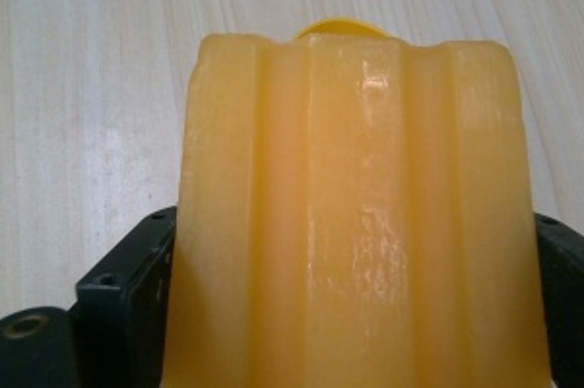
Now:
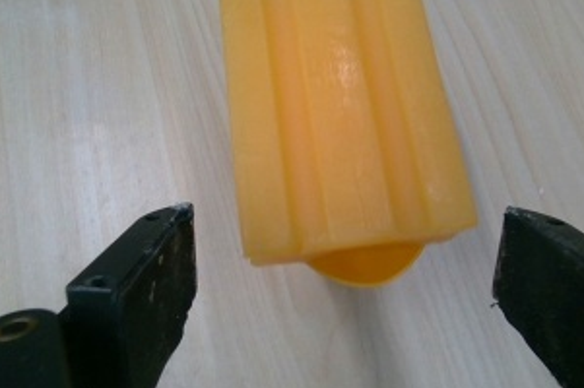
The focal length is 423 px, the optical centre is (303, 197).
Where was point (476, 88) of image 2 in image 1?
hidden
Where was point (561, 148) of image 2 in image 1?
out of view
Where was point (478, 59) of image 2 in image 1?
[521, 97]
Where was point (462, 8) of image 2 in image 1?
[511, 39]
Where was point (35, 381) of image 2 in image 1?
on the gripper
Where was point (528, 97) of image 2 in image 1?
[571, 145]
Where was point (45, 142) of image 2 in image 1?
[55, 145]
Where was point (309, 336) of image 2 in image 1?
hidden
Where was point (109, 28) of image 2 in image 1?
[132, 25]
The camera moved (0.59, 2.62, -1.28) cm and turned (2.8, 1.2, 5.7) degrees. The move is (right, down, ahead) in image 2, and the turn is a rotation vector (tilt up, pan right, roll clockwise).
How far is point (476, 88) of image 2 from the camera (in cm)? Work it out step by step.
In image 1: hidden, so can't triangulate
Depth ≈ 23.7 cm
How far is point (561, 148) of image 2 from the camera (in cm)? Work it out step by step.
In image 1: out of view, so can't triangulate
Depth ≈ 22.8 cm
